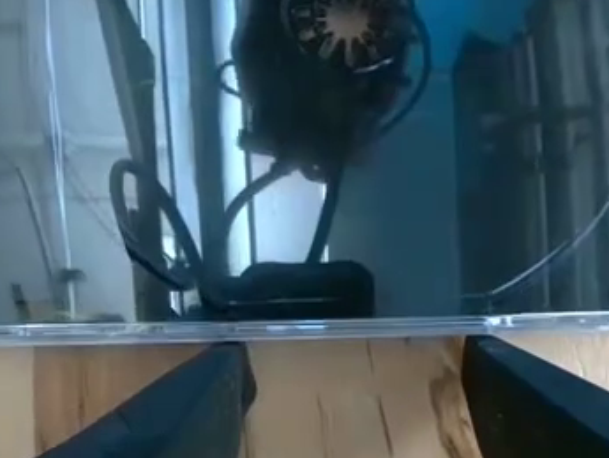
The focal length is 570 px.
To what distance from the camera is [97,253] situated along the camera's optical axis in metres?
0.107

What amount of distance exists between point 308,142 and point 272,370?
4.4cm

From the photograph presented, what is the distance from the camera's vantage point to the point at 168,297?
0.344 ft

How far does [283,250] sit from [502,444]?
0.164 feet

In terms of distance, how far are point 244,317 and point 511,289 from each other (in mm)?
50

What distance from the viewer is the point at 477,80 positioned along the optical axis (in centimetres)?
11.4

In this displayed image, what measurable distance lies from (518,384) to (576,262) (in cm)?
3.6

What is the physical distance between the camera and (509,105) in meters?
0.113

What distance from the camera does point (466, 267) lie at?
0.107 meters

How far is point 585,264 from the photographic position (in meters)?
0.108

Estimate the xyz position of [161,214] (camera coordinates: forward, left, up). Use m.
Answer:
(0.108, 0.027, 0.003)

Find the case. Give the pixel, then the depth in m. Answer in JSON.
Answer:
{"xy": [313, 133], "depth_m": 0.112}

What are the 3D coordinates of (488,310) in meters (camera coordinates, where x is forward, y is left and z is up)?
(0.105, -0.034, -0.015)

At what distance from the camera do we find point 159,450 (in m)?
0.063

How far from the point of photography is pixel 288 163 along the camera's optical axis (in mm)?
111
